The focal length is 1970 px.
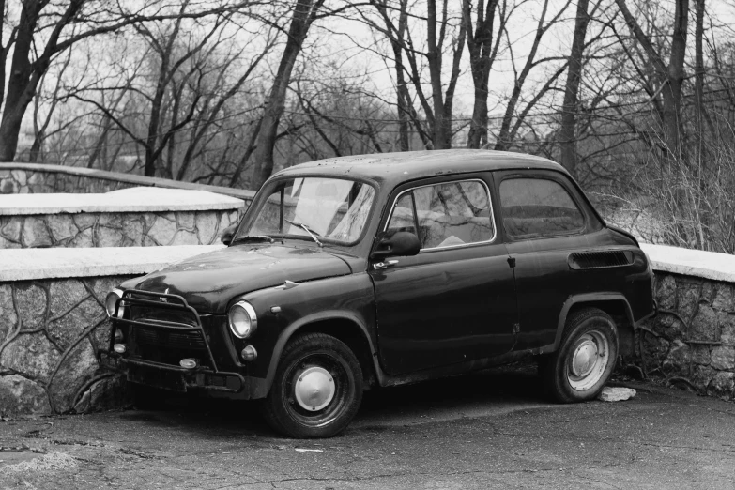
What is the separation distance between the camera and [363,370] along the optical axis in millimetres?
11811

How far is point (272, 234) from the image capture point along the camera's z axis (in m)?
12.8

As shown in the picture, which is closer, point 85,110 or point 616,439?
point 616,439

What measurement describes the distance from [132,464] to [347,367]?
1780 mm

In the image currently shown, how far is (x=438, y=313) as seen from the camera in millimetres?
12036

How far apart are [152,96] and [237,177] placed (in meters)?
4.73

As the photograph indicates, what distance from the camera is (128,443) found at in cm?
1076

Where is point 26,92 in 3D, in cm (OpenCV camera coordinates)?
(-737, -330, 4250)

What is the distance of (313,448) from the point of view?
35.7 ft

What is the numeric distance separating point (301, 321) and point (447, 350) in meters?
1.55

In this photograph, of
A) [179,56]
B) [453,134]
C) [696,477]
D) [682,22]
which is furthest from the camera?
[179,56]

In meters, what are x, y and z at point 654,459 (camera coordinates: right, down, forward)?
(1.61, 1.20, 11.04)

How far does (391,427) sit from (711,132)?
544 inches

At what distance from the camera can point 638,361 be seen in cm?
1532

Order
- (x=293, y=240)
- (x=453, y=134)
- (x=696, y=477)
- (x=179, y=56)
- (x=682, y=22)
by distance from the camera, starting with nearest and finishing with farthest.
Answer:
(x=696, y=477), (x=293, y=240), (x=682, y=22), (x=453, y=134), (x=179, y=56)

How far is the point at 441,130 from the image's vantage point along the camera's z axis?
37.8 metres

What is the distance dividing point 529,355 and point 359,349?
1.66m

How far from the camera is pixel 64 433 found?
11161mm

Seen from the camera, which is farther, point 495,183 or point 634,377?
point 634,377

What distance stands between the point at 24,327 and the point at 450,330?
259 centimetres

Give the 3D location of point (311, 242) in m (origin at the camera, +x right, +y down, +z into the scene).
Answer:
(-0.35, -0.01, 12.22)

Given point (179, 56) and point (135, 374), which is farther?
point (179, 56)

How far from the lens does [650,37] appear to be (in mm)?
31890
